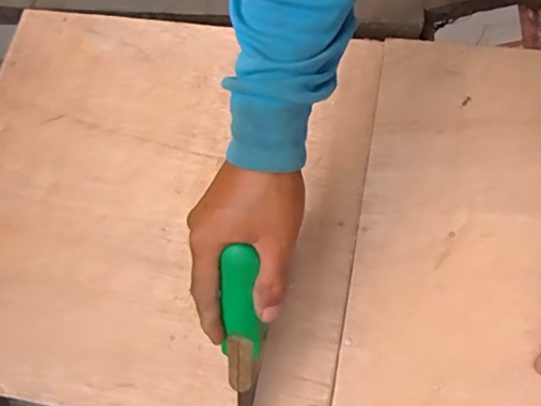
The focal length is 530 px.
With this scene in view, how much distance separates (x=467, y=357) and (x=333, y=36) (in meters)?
0.305

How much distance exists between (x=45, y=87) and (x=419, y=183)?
0.439m

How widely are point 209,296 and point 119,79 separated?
1.087 ft

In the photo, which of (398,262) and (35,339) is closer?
(398,262)

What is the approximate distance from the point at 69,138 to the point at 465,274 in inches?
17.54

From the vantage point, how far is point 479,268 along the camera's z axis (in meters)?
0.486

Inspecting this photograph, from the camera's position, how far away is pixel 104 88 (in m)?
0.631

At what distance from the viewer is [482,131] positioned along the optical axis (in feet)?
1.675

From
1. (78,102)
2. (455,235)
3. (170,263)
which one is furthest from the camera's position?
(78,102)

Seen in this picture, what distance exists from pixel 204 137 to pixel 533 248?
13.89 inches

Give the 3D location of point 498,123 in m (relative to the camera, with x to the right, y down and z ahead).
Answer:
(0.232, -0.079, 0.509)

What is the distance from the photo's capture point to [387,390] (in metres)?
0.489

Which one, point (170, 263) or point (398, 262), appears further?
point (170, 263)

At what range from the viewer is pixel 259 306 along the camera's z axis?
15.68 inches

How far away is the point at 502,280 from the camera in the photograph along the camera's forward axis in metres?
0.478

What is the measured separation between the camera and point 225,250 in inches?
15.18

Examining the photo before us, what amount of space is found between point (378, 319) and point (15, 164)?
0.431 meters

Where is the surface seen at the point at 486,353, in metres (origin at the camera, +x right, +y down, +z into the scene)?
(0.191, 0.131, 0.470)

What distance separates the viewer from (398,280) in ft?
1.668

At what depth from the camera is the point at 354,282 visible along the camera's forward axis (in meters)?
0.520

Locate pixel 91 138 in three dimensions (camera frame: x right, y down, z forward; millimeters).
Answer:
(-191, -74, 624)

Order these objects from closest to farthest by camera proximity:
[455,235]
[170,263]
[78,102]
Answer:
[455,235], [170,263], [78,102]

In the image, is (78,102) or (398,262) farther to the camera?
(78,102)
